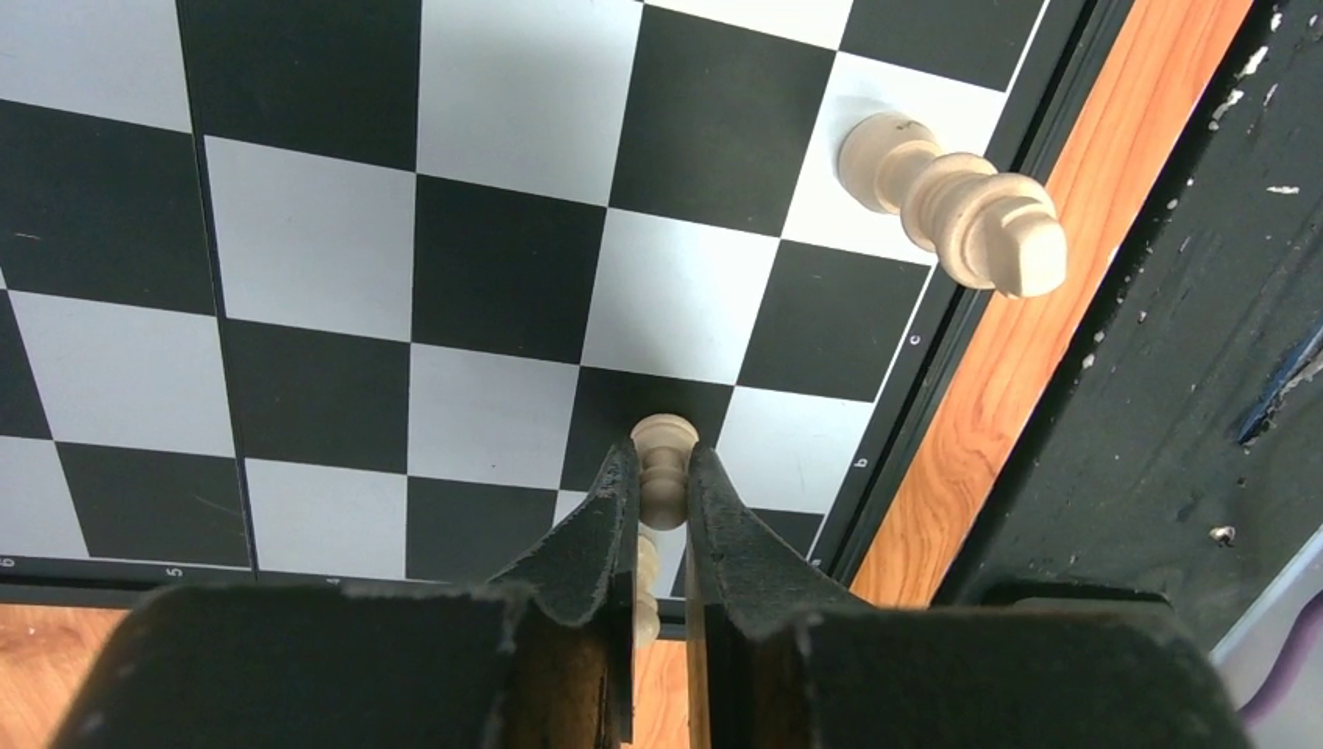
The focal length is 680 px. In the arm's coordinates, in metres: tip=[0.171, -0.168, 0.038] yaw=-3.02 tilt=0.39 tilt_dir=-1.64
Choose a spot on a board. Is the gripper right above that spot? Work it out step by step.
Board: at (415, 234)
Going straight down, the gripper lands at: (663, 431)
Error right in the picture ≈ -0.048 m
Error up in the picture ≈ 0.049 m
Picture right, in the arm's axes = (cos(yaw), sin(yaw)) = (cos(-3.02), sin(-3.02)) = (-0.993, -0.121)
Picture up, in the arm's axes = (-sin(yaw), cos(yaw)) = (0.121, -0.993)
Move = error right × picture right + error up × picture up = -0.048 × (-0.993, -0.121) + 0.049 × (0.121, -0.993) = (0.054, -0.043) m
Goal = tip + move = (0.171, -0.168) + (0.054, -0.043) = (0.225, -0.211) m
Length of the move = √(0.054² + (-0.043)²) = 0.069 m
Lined up (within 0.02 m)? 0.069 ≥ 0.02, so no
